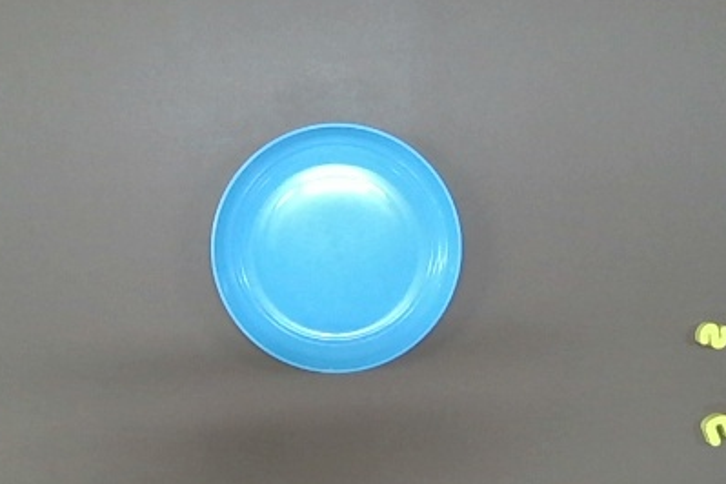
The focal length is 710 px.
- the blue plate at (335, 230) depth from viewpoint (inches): 22.6
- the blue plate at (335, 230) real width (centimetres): 19.8
